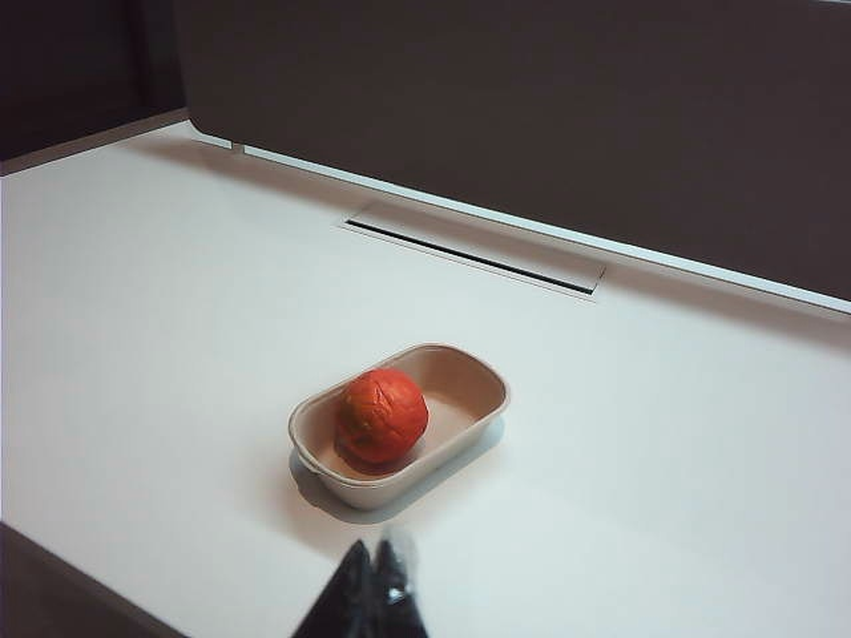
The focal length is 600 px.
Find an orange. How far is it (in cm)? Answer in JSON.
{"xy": [382, 416], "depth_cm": 46.1}
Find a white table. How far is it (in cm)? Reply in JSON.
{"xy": [161, 334], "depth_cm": 63.2}
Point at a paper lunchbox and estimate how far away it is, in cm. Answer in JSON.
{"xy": [468, 374], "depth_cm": 56.0}
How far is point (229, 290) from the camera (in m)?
0.712
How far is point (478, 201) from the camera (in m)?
0.906
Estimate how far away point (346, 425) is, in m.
0.473
